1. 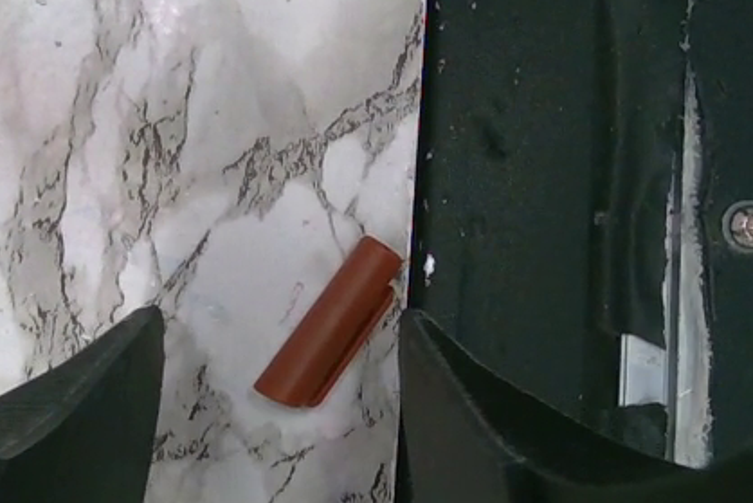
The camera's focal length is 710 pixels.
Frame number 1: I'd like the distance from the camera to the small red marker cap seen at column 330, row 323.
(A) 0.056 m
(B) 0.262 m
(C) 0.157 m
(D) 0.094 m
(C)

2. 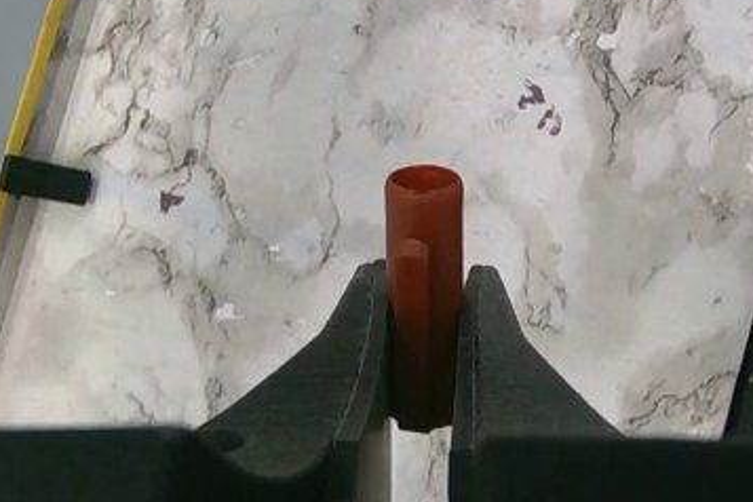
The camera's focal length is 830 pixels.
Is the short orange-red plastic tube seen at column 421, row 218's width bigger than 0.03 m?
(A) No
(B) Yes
(A)

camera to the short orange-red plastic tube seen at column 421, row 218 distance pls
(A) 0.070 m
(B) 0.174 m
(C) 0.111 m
(C)

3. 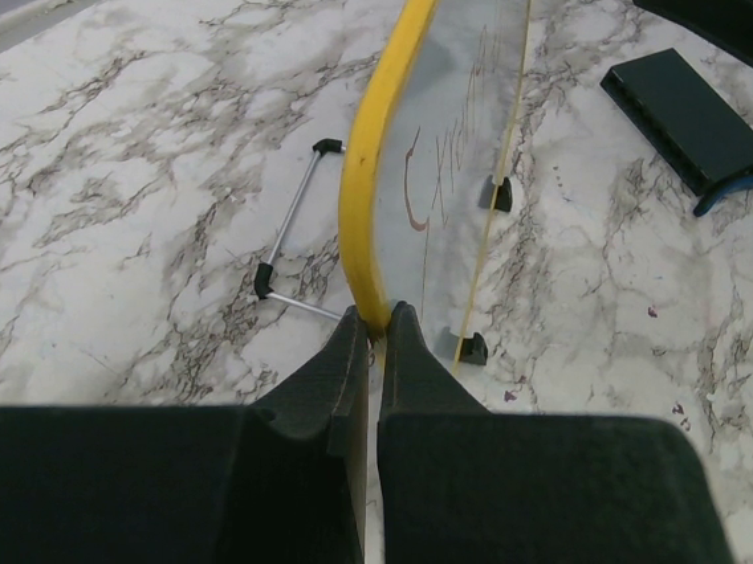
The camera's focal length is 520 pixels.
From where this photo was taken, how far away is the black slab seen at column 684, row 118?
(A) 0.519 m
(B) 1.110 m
(A)

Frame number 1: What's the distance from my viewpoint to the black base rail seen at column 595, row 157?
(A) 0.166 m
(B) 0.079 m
(A)

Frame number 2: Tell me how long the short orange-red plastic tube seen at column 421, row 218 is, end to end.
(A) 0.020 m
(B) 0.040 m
(B)

